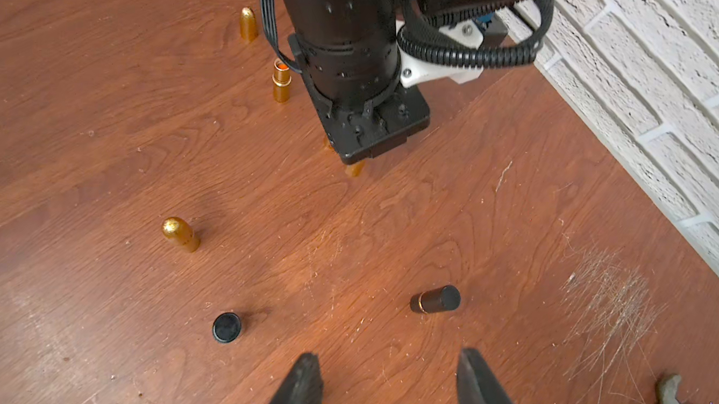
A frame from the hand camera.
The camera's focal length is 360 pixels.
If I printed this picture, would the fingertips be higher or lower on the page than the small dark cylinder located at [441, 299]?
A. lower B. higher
A.
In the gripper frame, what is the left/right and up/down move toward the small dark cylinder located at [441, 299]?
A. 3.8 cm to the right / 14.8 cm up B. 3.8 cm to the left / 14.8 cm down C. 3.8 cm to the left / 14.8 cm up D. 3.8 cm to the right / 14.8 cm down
D.
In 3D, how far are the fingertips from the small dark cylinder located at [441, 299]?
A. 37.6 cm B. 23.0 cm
B.
